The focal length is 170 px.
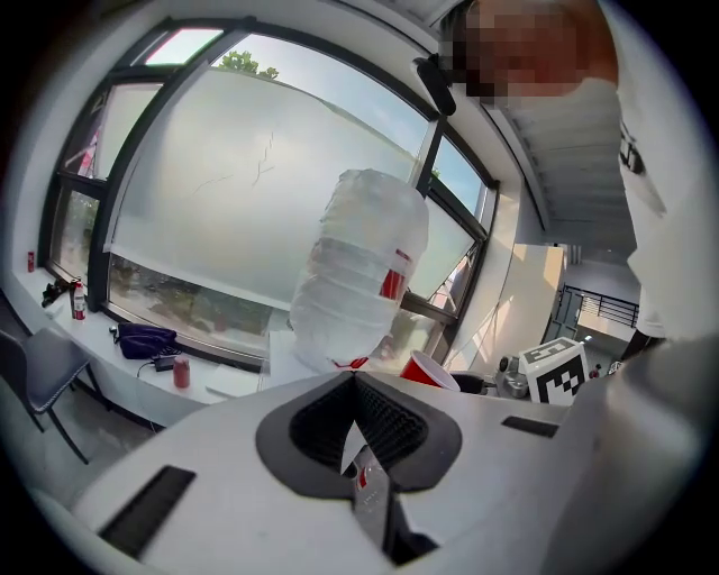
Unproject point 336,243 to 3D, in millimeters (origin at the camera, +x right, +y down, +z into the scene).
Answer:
(-41, -86, 317)

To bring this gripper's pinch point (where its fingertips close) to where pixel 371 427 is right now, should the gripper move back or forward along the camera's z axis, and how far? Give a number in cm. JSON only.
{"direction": "back", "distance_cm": 2.9}

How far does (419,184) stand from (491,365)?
4.502ft

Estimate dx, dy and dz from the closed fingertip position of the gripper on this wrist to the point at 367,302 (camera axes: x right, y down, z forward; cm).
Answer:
(1.1, -2.5, 21.2)

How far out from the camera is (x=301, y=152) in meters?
0.732

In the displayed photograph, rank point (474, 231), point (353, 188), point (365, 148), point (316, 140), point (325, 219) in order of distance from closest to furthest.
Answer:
1. point (353, 188)
2. point (325, 219)
3. point (316, 140)
4. point (365, 148)
5. point (474, 231)

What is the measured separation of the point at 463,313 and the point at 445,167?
4.135 feet

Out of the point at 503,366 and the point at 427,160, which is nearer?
the point at 503,366

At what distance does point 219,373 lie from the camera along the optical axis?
2.153ft

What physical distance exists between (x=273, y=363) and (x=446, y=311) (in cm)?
134.7

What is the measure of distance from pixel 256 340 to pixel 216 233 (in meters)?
0.637

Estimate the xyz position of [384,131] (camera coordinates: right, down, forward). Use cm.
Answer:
(17.6, -101.6, 86.3)

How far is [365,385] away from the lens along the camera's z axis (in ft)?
0.293

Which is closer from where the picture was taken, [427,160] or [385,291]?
[385,291]

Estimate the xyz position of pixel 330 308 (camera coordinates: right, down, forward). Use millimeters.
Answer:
(-50, 38, 312)

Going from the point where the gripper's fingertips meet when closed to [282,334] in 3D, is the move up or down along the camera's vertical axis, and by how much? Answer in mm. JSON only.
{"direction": "down", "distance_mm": 87}

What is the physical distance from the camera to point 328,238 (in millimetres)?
327

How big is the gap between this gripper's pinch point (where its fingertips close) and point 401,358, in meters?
1.538

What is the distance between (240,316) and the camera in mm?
839

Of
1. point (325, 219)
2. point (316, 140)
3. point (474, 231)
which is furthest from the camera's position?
point (474, 231)

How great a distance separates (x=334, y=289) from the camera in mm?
311

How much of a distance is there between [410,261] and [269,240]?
2.373 ft

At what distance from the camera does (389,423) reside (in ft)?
0.227

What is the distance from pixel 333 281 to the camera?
311mm

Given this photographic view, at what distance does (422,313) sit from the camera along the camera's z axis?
3.945 feet

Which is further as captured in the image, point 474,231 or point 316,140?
point 474,231

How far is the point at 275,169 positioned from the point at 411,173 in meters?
0.846
